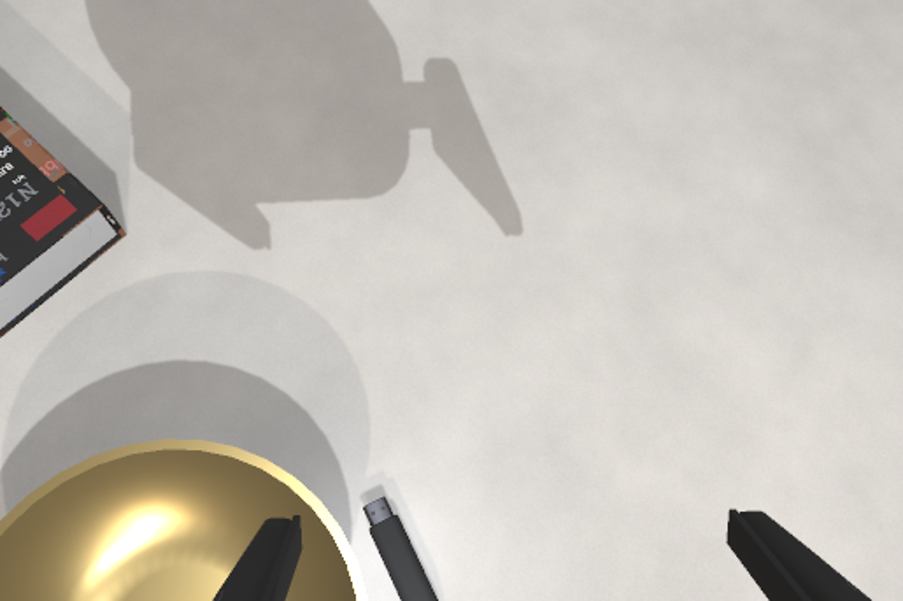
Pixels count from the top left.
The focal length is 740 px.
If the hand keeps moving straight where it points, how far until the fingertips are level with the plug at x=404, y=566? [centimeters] 8.2 centimeters along the approach axis.
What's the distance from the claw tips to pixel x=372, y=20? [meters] About 0.240 meters straight-line.
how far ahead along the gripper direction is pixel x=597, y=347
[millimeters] It's 133 millimeters.
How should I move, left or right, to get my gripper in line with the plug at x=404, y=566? The answer is left.
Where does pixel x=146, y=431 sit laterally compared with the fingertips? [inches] About 4.4 inches left.
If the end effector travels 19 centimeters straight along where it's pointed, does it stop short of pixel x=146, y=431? nope
